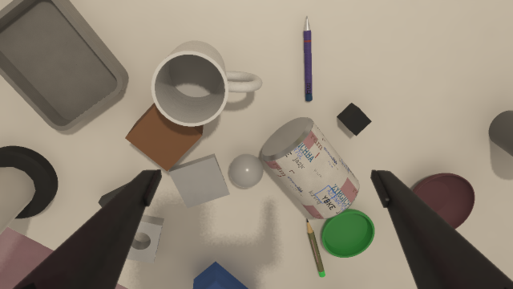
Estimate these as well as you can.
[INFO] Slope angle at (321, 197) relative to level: 15°
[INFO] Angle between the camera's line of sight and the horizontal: 69°
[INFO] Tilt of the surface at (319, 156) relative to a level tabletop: 29°
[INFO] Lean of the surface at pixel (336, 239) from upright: 90°
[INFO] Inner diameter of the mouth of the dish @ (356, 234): 0.070 m
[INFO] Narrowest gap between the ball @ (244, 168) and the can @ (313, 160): 0.009 m
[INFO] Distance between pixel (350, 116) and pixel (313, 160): 0.081 m
